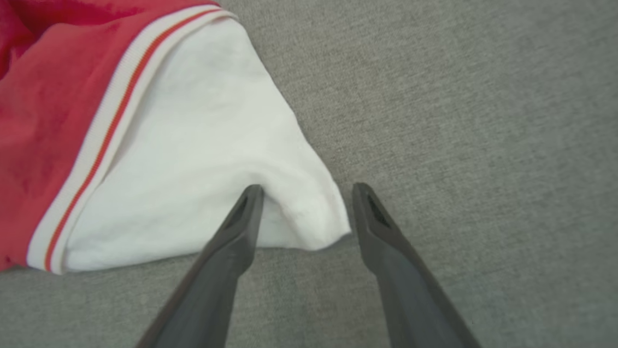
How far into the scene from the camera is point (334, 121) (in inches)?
4.48

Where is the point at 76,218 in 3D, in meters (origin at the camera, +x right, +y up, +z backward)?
(-0.100, -0.019, -0.109)

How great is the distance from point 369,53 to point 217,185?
8.5cm

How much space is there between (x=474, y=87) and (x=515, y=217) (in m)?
0.050

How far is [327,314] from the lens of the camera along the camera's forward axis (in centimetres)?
10.4

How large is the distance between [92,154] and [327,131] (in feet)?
0.341

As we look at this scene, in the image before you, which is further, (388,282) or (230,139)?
(230,139)

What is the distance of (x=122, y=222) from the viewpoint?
10.8cm

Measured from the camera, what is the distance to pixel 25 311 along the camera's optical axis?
0.130 m

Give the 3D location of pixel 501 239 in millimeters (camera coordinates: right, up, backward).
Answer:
(67, -23, -96)

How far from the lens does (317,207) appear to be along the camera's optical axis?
3.83 inches

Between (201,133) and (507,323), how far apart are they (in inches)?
5.30

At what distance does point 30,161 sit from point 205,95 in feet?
0.283

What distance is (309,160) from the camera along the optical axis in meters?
0.107

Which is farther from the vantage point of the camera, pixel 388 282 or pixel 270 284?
pixel 270 284

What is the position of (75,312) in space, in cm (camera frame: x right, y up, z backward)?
(-11.5, -6.8, -12.4)

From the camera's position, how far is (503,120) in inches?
3.98

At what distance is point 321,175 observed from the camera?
10.4 cm

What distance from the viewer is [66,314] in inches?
4.92
